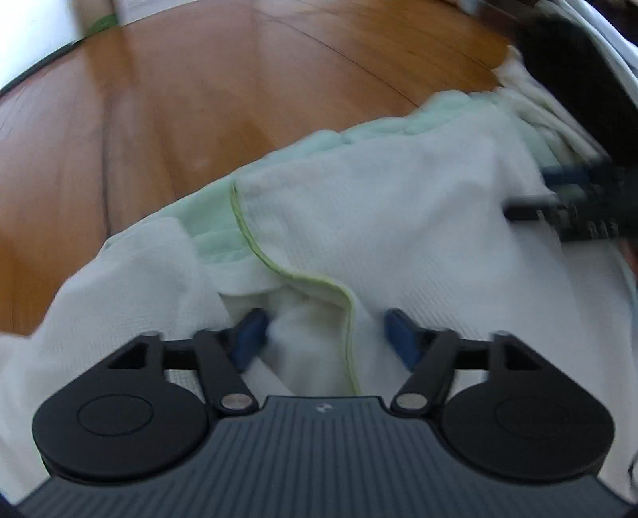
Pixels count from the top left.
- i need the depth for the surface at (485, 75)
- approximately 0.426 metres
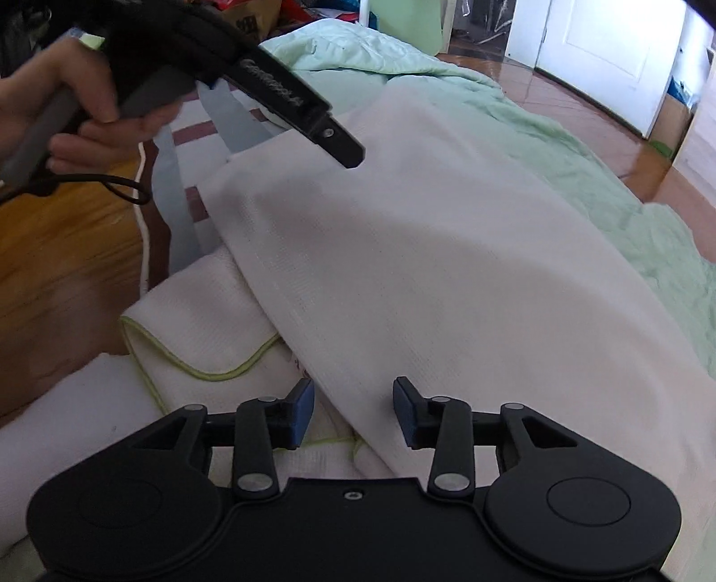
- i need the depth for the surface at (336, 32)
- approximately 0.510 metres
